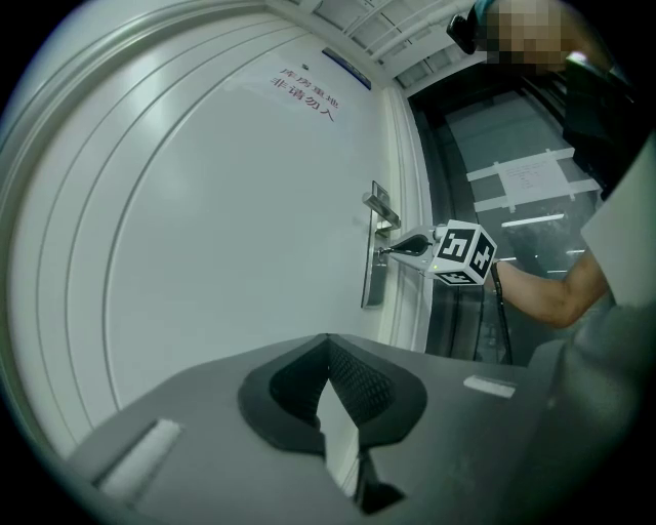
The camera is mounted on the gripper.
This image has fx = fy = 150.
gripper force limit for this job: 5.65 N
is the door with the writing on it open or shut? looks shut
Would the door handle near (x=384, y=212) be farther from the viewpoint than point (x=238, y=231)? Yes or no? Yes
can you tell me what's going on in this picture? a fisheye view past a gripper's dark jaws shows a person holding a device with a patterned marker cube up to the handle side of a door with writing on it.
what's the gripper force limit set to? the gripper force limit is 5.65 N.
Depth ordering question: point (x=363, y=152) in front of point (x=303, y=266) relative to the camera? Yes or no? No
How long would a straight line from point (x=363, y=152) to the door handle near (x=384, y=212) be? 22.6 cm
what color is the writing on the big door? the writing on the door is red.
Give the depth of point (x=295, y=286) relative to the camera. 24.7 cm
